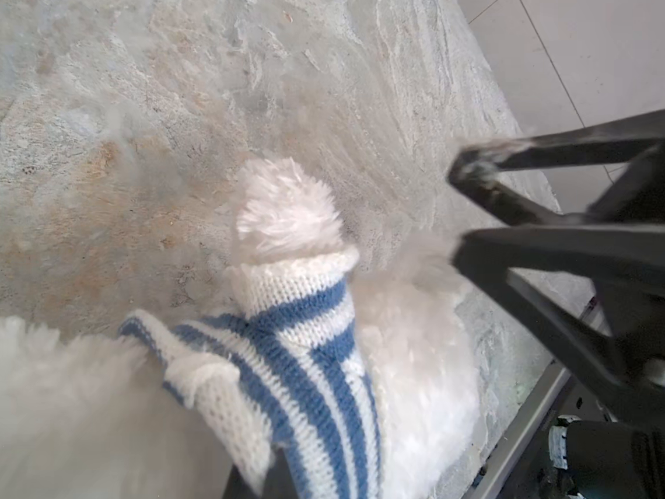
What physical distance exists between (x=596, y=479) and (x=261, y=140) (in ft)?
1.283

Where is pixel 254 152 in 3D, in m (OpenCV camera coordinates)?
(-0.062, -0.068, 0.290)

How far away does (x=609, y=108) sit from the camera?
1.937 ft

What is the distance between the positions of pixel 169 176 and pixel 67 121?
0.066 meters

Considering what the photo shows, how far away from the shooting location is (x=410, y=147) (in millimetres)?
420

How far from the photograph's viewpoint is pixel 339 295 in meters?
0.128

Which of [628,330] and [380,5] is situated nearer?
[628,330]

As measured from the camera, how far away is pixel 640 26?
0.548 m

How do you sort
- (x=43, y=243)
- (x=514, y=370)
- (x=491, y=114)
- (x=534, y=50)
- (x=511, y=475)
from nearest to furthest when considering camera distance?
1. (x=43, y=243)
2. (x=511, y=475)
3. (x=514, y=370)
4. (x=491, y=114)
5. (x=534, y=50)

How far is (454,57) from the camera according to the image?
21.20 inches

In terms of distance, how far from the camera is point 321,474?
0.102 meters

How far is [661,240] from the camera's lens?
12.2 cm

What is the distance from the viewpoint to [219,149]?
0.885 feet

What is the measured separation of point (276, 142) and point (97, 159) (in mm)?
137

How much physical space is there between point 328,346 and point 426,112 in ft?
1.285

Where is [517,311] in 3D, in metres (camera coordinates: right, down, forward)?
(0.058, 0.019, 0.143)

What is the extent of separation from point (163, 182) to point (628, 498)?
0.435 metres

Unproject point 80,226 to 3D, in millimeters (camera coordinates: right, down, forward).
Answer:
(-142, -12, 197)

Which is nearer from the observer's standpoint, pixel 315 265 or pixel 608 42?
pixel 315 265

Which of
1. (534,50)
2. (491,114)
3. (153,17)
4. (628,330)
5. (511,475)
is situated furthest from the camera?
(534,50)

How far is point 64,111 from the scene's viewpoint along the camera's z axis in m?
0.205

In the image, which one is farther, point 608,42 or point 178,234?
point 608,42

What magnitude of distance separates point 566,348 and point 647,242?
0.039 m
